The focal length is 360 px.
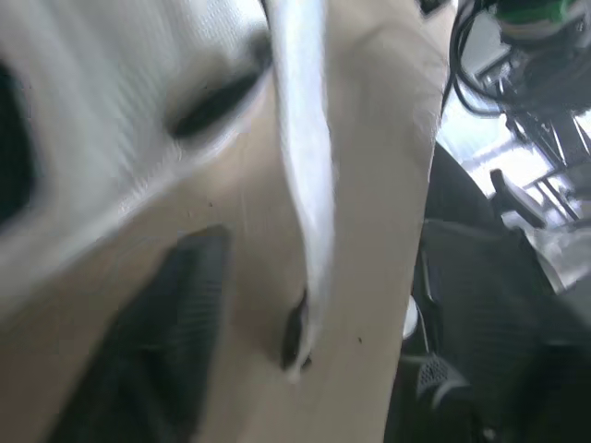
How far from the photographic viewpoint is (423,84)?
0.965 feet

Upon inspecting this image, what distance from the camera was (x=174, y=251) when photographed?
8.3 centimetres

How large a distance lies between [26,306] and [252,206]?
2.80 inches

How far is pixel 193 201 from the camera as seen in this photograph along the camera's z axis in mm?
112

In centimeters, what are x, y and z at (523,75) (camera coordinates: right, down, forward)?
(17.9, -11.3, 28.6)

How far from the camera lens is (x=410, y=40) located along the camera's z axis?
323 mm

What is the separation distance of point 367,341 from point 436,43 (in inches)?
13.09

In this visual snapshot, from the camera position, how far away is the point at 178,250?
0.083m

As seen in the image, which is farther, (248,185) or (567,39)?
(567,39)

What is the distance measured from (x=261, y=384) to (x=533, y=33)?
292 millimetres

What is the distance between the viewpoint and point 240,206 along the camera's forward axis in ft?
0.417

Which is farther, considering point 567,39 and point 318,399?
point 567,39

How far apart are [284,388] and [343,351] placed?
2.6 centimetres

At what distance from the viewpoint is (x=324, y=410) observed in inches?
4.01

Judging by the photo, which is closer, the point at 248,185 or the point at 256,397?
the point at 256,397

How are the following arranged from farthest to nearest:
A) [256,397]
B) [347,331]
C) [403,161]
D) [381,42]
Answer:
[381,42]
[403,161]
[347,331]
[256,397]

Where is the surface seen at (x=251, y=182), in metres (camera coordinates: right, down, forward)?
(-0.017, -0.013, 0.135)

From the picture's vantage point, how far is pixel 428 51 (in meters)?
0.332

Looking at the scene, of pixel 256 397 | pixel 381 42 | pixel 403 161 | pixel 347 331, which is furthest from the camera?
pixel 381 42

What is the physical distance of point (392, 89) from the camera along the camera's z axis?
259 millimetres

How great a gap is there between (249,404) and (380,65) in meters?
0.250

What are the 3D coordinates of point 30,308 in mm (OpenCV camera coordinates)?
(-63, 22, 84)

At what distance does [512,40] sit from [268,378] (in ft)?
0.959
